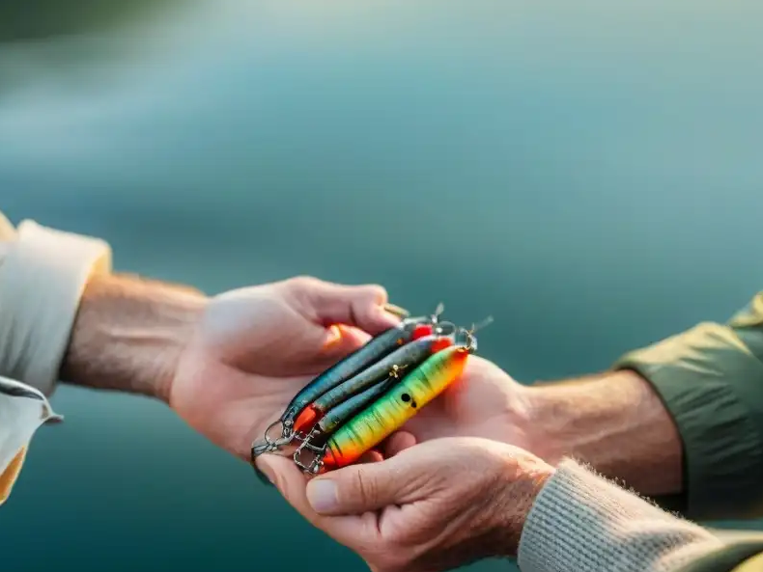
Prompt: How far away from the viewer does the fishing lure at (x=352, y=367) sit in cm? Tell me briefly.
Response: Depth: 57.1 centimetres.

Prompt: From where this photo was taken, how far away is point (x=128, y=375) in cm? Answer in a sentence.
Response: It's 62.7 centimetres away.

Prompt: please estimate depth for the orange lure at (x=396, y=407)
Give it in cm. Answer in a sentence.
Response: The orange lure at (x=396, y=407) sits about 54.9 centimetres away.

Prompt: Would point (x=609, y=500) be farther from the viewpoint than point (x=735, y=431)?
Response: Nope.

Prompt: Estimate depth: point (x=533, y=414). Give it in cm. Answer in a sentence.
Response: It's roughly 60.0 centimetres from the lens.

